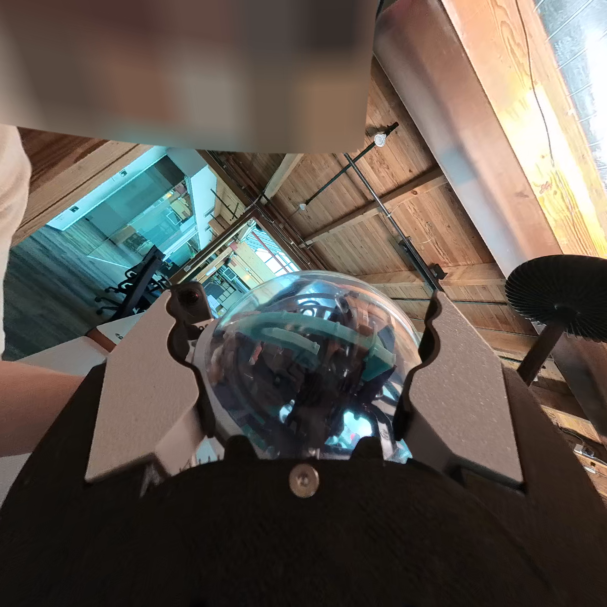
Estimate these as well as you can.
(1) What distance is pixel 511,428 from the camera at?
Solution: 63 millimeters.
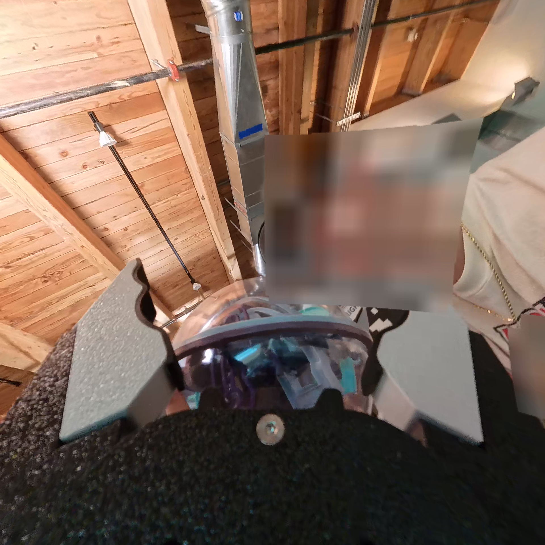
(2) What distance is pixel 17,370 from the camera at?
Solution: 2850 millimeters.
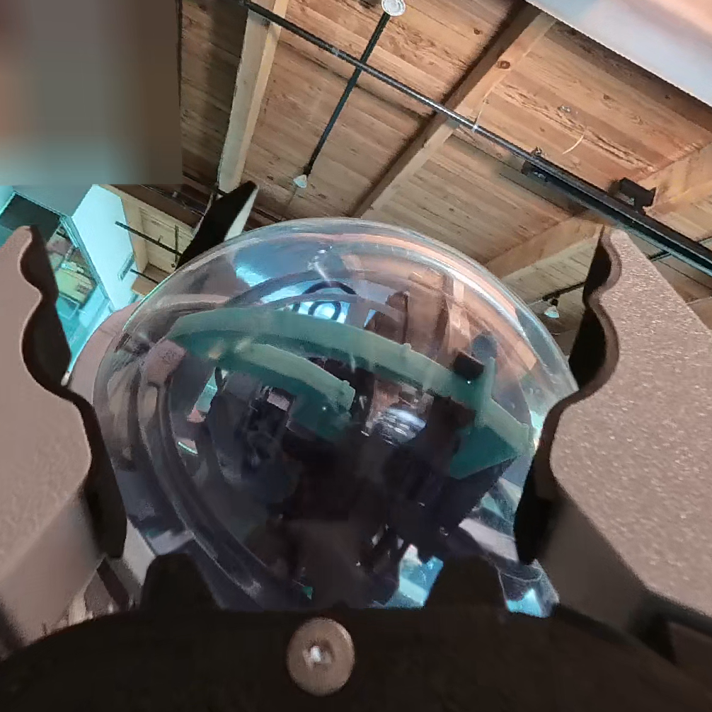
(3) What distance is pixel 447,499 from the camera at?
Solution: 150 millimeters.
